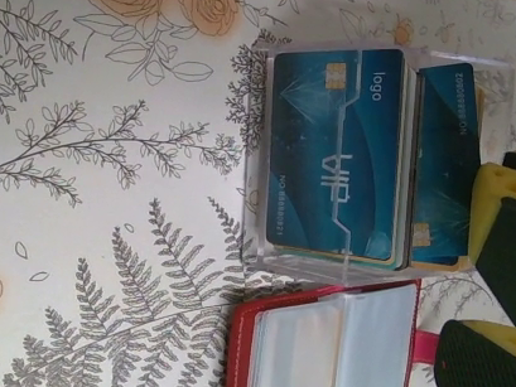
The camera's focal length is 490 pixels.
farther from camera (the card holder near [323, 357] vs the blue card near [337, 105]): the card holder
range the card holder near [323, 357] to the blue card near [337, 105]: 13.7 centimeters
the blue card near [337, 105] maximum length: 8.6 centimeters
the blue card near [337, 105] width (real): 5.5 centimeters
